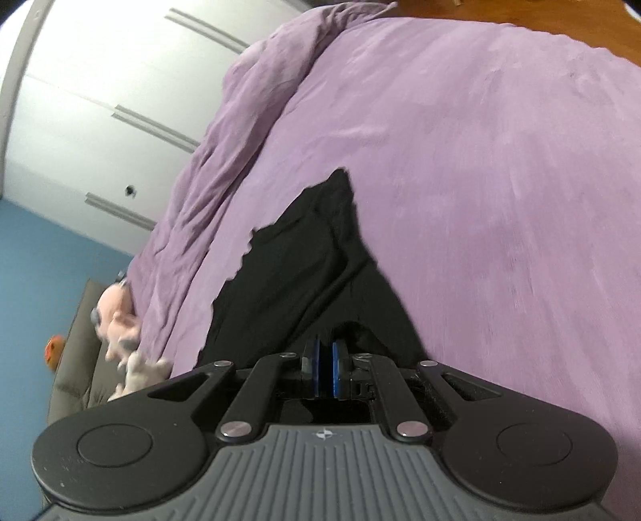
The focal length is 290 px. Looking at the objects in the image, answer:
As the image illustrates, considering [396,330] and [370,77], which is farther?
[370,77]

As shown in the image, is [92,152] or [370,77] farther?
[92,152]

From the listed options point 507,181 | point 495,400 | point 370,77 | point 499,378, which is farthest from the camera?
point 370,77

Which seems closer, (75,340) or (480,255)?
(480,255)

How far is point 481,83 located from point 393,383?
270mm

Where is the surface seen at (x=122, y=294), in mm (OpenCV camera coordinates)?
(-968, 115, 1198)

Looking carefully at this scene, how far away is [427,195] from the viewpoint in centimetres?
22.5

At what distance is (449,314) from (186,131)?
86.46 inches

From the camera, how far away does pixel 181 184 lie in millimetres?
981

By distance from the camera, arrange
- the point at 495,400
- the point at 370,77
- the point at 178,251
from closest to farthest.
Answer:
the point at 495,400 < the point at 370,77 < the point at 178,251

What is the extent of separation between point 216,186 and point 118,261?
200.5 cm

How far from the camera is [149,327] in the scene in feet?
3.356

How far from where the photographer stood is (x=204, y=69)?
5.061ft

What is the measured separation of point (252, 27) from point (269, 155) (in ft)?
5.112

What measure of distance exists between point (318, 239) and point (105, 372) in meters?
1.567

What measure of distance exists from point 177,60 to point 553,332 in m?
2.230

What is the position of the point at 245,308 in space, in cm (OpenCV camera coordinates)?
(-11.6, 5.7, 43.2)

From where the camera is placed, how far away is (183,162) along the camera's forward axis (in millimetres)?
1951

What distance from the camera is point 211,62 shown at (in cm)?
152.5

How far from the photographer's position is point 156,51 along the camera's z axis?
4.408 feet

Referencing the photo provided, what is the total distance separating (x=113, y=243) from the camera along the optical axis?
7.180ft

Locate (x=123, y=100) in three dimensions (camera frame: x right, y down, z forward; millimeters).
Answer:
(-1402, -1189, 1488)

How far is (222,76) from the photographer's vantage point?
1.616m
